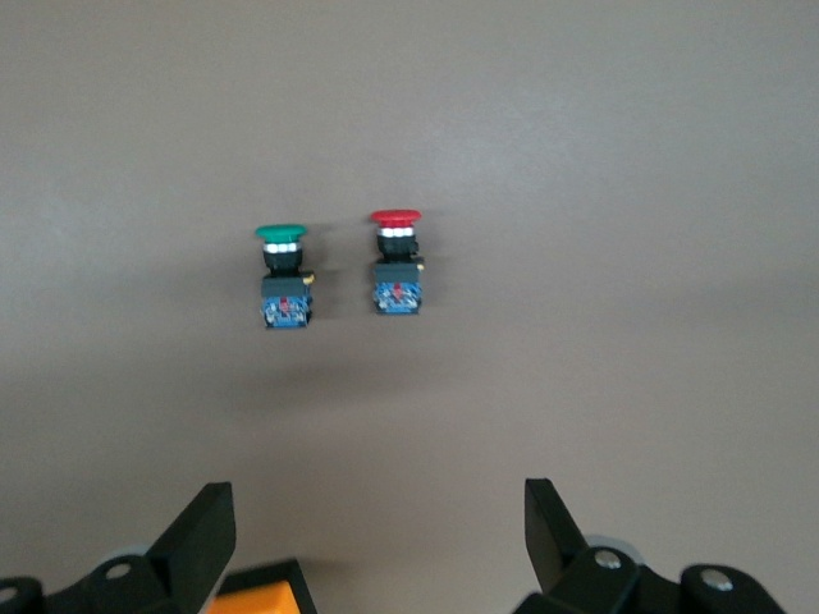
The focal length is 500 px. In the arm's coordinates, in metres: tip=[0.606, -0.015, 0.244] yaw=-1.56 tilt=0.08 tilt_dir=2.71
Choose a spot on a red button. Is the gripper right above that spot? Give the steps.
Red button: pixel (398, 262)
Spot straight below the gripper: (406, 325)
Offset right in the image: about -0.003 m
Offset up in the image: about 0.053 m
Image right, in the arm's axes = (cos(yaw), sin(yaw)) = (cos(-1.56), sin(-1.56)) = (0.011, -1.000)
Image up, in the arm's axes = (-sin(yaw), cos(yaw)) = (1.000, 0.011)
Move = offset right * image right + offset up * image up = -0.003 * (0.011, -1.000) + 0.053 * (1.000, 0.011) = (0.053, 0.004) m
Goal = tip + move = (0.606, -0.015) + (0.053, 0.004) = (0.659, -0.011) m
Distance to move = sqrt(0.053^2 + 0.004^2) = 0.053 m
Lined up (within 0.02 m)? 0.053 >= 0.02, so no
